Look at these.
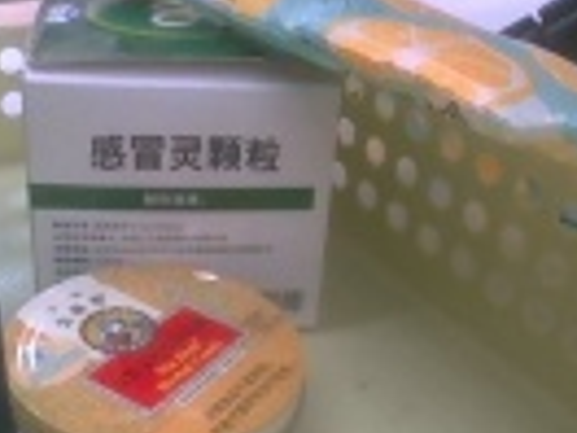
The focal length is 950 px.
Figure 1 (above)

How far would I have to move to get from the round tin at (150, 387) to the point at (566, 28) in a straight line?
28.2 centimetres

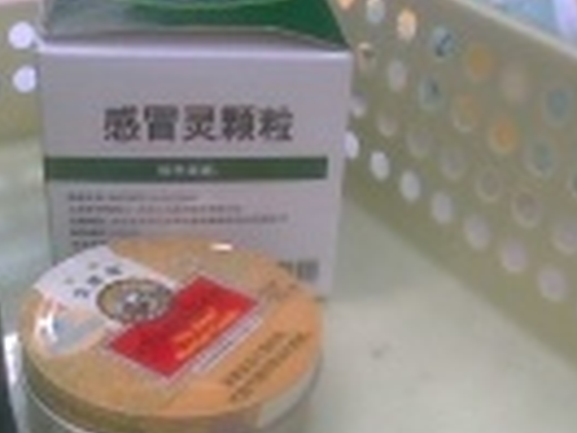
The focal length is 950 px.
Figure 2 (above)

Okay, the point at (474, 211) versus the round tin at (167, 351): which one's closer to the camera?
the round tin at (167, 351)

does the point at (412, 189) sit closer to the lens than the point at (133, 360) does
no

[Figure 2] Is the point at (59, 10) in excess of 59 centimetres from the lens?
no

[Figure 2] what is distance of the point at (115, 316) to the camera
22.3 centimetres

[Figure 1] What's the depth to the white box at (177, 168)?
23.9 centimetres

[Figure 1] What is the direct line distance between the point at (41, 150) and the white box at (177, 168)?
3.2 centimetres

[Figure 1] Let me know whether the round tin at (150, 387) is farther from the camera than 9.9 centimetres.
yes

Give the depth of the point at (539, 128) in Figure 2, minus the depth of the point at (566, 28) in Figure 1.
-16.6 centimetres

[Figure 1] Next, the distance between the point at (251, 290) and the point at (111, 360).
4.3 centimetres

